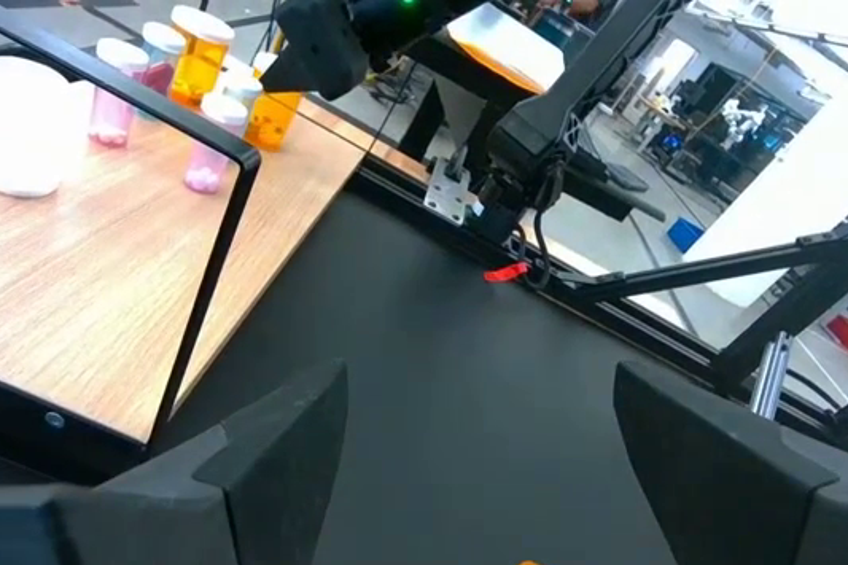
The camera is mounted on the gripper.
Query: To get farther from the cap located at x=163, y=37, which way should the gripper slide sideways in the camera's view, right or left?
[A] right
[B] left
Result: A
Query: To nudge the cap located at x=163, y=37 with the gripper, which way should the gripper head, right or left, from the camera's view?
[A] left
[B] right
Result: A
